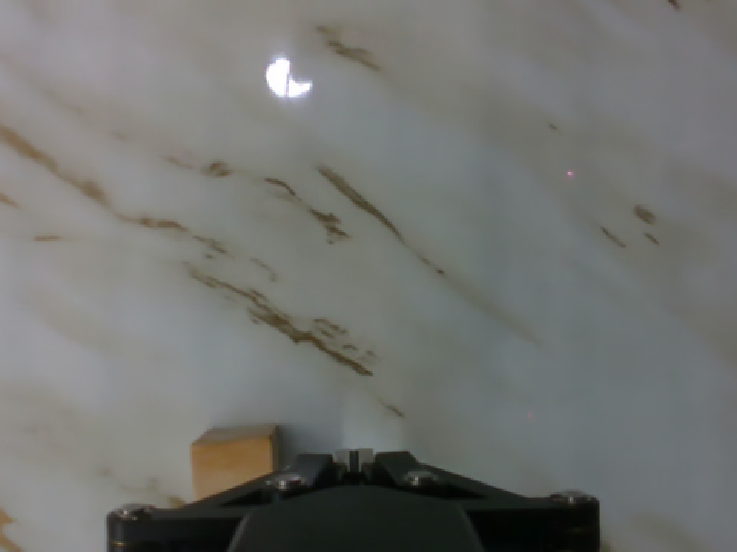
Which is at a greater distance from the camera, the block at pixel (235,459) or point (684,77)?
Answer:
Point (684,77).
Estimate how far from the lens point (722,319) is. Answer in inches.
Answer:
11.5 in.
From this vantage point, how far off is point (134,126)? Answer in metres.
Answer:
0.291 m.
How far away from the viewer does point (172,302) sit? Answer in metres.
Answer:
0.287 m.
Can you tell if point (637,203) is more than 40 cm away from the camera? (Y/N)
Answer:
N.
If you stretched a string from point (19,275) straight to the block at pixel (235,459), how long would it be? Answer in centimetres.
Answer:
12.0 cm.
